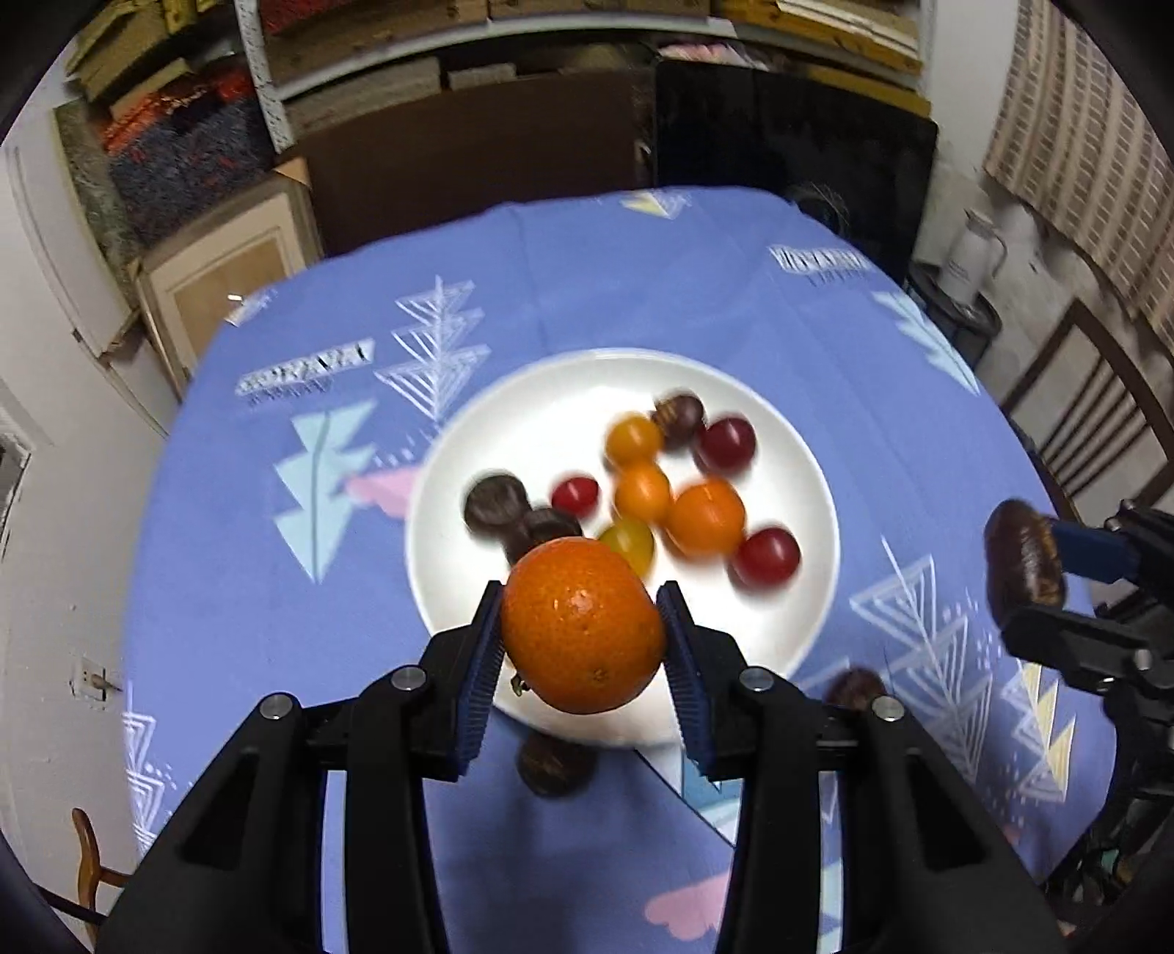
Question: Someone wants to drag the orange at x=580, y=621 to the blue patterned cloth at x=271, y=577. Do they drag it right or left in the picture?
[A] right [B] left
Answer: B

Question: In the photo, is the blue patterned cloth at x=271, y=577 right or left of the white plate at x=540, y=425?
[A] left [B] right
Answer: A

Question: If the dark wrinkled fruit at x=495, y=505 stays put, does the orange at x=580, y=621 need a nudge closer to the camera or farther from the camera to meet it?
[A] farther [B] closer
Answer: A

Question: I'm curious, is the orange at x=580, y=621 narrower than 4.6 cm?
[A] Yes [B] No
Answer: A

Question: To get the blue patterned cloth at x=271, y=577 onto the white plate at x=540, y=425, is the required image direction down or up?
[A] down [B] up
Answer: B

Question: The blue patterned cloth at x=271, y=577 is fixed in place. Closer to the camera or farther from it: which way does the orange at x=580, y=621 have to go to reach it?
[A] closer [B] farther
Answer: B

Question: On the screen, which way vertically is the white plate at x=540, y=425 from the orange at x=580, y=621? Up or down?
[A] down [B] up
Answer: B

